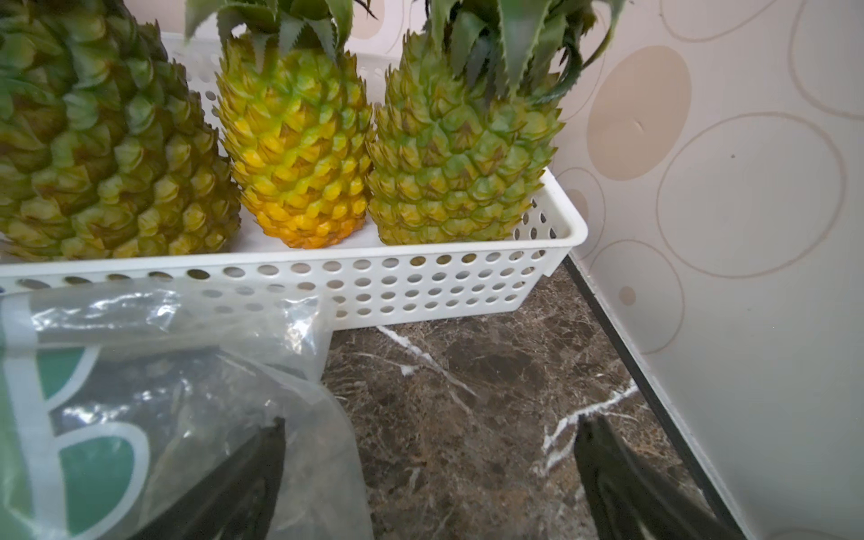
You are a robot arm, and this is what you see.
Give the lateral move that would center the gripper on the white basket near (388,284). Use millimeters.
left 25 millimeters
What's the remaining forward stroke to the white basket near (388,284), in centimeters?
around 8.4 centimeters
